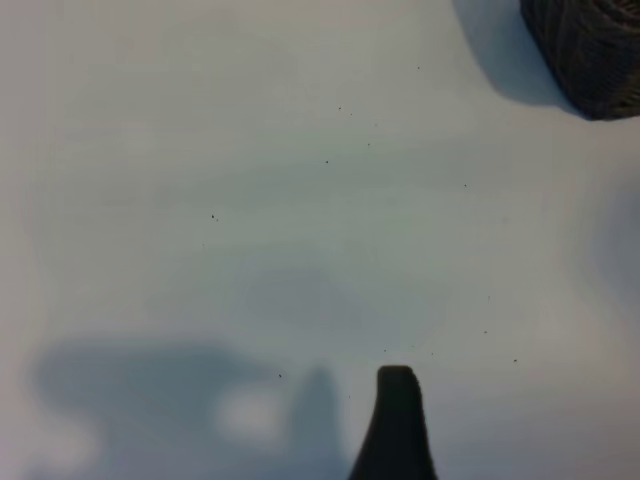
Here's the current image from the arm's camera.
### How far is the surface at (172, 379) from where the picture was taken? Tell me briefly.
The range from the camera to the surface at (172, 379) is 24.8 centimeters.

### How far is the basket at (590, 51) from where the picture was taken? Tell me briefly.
The range from the camera to the basket at (590, 51) is 27.4 centimeters.

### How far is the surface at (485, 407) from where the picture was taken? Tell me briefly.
The range from the camera to the surface at (485, 407) is 24.4 centimeters.

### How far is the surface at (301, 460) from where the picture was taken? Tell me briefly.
The range from the camera to the surface at (301, 460) is 23.6 centimeters.

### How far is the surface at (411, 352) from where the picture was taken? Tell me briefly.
The range from the camera to the surface at (411, 352) is 25.3 centimeters.

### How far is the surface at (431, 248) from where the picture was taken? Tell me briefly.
The range from the camera to the surface at (431, 248) is 27.5 centimeters.

